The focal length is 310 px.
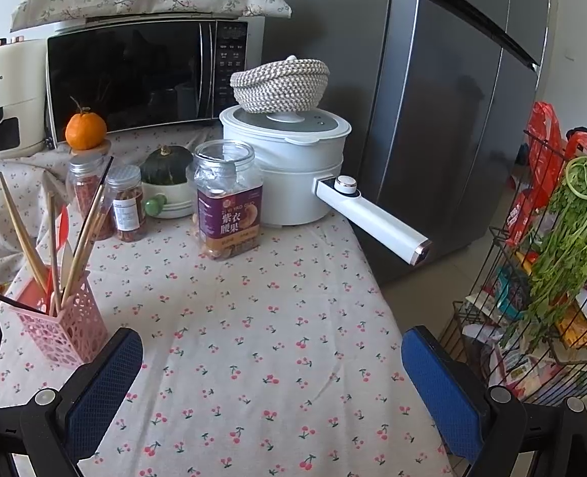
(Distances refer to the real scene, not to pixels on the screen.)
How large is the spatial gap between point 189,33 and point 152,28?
3.24 inches

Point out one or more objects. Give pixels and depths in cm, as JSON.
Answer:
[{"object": "fridge", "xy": [424, 62], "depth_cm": 49.7}, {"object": "pink perforated holder", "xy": [62, 324], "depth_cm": 23.3}]

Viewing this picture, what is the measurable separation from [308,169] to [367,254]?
0.373 metres

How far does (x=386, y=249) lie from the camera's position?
0.823 meters

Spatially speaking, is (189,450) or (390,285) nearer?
(189,450)

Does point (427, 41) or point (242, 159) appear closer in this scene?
point (242, 159)

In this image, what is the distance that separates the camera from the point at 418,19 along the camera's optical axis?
43.3cm

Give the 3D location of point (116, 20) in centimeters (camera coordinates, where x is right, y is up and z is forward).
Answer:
(-34.5, 44.0, 43.5)

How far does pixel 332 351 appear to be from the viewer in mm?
365

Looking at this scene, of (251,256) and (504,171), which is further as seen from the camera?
(504,171)

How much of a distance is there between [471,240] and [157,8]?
4.172 feet

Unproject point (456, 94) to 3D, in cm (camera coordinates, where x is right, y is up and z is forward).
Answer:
(38.1, 33.0, 59.5)

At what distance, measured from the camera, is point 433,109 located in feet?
1.912

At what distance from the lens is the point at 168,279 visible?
42.6cm

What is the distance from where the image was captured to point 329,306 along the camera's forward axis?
425 millimetres

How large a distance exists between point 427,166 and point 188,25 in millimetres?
618

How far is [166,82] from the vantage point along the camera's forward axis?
1.883ft

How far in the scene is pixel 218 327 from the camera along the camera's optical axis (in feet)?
1.226
